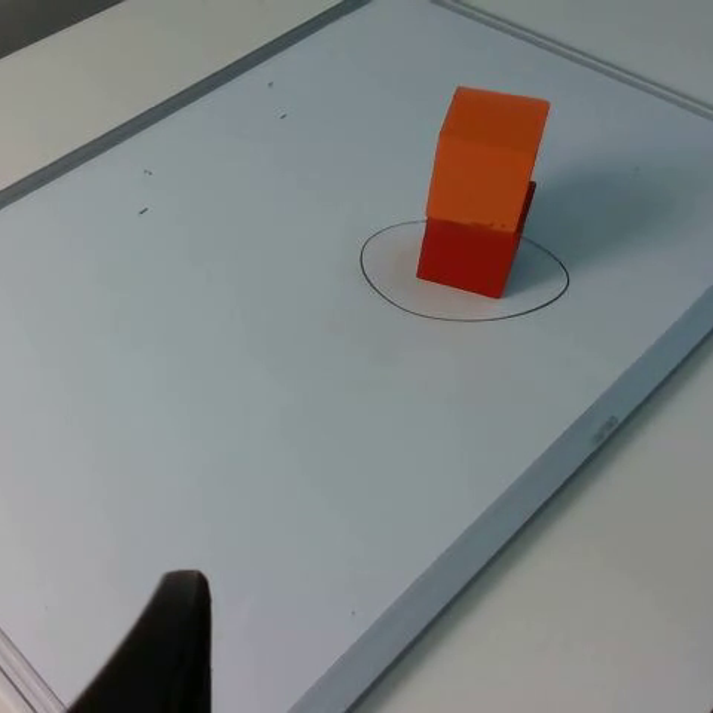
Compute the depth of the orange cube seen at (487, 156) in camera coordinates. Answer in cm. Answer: The camera is 46.3 cm from the orange cube seen at (487, 156).
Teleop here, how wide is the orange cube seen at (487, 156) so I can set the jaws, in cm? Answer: Looks like 4.7 cm.
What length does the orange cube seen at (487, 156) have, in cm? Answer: Probably 6.8 cm.
